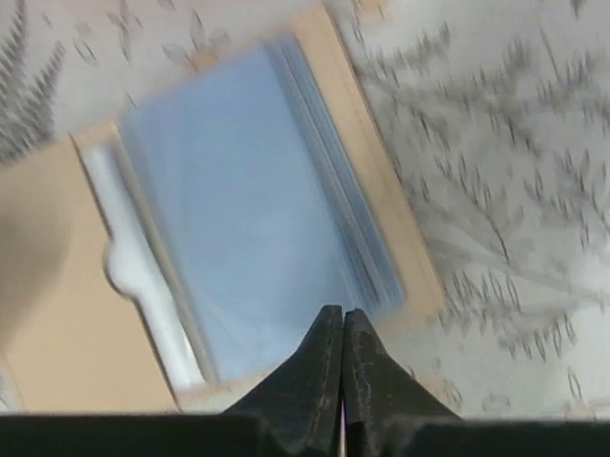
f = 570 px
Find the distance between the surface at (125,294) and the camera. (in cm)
21.2 cm

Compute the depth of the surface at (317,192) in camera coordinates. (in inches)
7.2 in

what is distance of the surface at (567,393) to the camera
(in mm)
168 mm

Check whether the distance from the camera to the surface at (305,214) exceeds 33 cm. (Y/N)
N

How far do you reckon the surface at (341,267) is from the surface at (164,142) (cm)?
7.5 cm

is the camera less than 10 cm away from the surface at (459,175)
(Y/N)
N

